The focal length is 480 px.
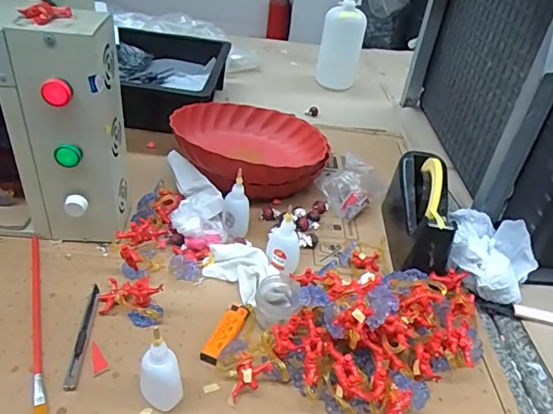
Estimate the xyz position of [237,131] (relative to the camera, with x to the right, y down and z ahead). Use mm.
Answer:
(-73, -142, 897)

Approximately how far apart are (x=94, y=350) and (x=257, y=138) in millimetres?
502

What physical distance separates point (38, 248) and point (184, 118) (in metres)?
0.322

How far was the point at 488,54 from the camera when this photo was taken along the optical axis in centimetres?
81.2

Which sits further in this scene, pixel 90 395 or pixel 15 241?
pixel 15 241

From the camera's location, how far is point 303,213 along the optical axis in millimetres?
740

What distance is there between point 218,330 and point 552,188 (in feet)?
1.478

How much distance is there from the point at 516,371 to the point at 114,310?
0.490m

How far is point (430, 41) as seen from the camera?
105.4 cm

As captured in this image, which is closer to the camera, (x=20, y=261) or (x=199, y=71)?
(x=20, y=261)

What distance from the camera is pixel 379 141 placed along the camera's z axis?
100.7 centimetres

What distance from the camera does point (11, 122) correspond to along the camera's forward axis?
593 mm

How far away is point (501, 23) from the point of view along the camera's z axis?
0.779 metres

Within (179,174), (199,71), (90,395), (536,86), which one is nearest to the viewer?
(90,395)

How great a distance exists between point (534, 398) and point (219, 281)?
401mm

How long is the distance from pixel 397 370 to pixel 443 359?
0.076m

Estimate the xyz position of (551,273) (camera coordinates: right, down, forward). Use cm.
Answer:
(39.8, 9.7, 69.3)

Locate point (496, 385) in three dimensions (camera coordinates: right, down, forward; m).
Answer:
(0.248, 0.201, 0.540)

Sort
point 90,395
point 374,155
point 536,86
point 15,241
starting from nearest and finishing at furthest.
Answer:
point 90,395
point 536,86
point 15,241
point 374,155

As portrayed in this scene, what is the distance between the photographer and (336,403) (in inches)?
19.40

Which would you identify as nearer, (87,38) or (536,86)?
(87,38)

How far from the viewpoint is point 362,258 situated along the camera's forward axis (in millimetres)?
673

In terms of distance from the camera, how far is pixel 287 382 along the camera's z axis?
20.25 inches
